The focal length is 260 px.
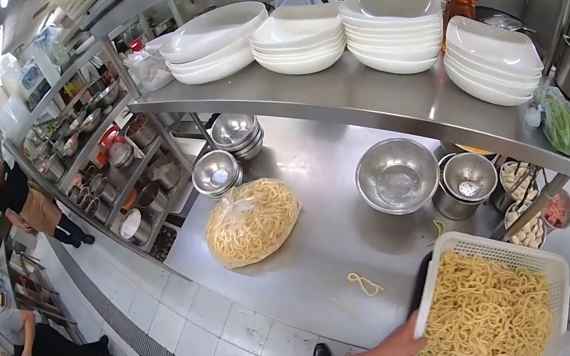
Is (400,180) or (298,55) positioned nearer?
(298,55)

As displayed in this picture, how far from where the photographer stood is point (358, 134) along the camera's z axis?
0.918 m

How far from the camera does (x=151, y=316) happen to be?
1.643 metres

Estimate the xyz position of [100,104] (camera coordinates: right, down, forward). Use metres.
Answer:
(-0.937, -0.368, 0.988)

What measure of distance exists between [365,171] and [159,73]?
62.1 cm

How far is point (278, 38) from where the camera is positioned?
1.204 ft

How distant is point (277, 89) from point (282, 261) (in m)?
0.481

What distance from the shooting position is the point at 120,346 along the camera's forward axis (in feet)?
4.725

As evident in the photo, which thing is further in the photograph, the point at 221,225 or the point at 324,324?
the point at 221,225

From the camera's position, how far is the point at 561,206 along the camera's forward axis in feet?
1.398

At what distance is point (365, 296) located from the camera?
1.915 feet

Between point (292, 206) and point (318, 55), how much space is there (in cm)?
45.8

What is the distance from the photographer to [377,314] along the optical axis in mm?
548

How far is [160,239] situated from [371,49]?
186.3cm

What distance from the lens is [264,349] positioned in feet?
4.205

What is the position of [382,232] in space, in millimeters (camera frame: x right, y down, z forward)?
(276, 157, 683)

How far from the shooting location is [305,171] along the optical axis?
89.0cm

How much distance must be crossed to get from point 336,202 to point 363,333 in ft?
1.299

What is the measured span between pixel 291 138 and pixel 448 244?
2.322 feet

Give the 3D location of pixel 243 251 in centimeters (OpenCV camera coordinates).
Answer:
(-11.5, 19.6, 66.2)

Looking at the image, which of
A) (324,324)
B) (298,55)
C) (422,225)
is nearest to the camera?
(298,55)

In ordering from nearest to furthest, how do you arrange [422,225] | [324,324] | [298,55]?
1. [298,55]
2. [324,324]
3. [422,225]
